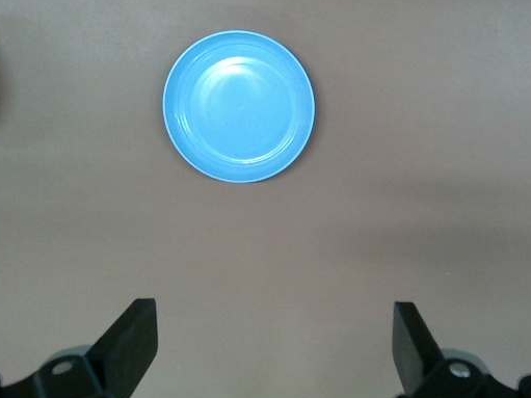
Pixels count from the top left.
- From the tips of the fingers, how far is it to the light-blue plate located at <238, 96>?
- Something like 0.411 meters.
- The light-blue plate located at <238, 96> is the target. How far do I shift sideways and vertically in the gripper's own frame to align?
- It's 0.075 meters to the left and 0.105 meters up in the gripper's frame.
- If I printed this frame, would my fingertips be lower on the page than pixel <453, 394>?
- No.
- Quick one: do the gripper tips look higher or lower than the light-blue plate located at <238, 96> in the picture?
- The gripper tips are lower in the picture.
